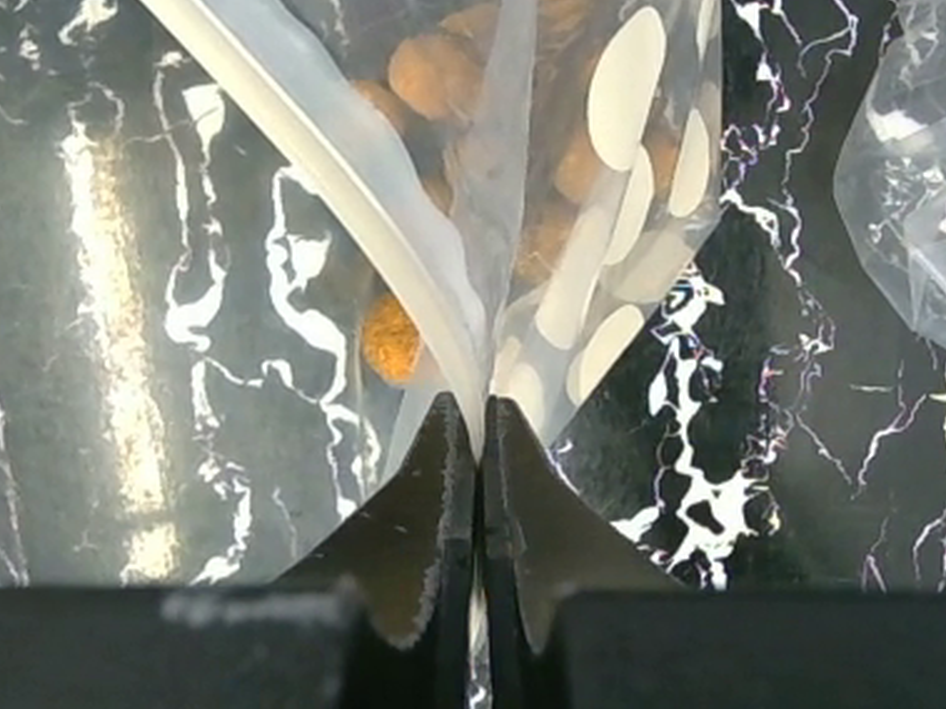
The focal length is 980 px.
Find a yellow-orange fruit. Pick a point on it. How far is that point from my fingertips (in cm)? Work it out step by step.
Where the fingertips would meet: pixel (477, 418), depth: about 14.9 cm
Yellow-orange fruit: pixel (398, 340), depth: about 36.0 cm
Forward = object depth - fingertip depth = 36.0 - 14.9 = 21.1 cm
Right of the fingertips: about -3.2 cm
Down from the fingertips: about -0.1 cm
Distance = sqrt(forward^2 + right^2 + down^2) = sqrt(21.1^2 + (-3.2)^2 + (-0.1)^2) = 21.3 cm
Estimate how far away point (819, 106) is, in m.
0.344
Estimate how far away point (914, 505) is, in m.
0.381
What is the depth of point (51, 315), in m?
0.353
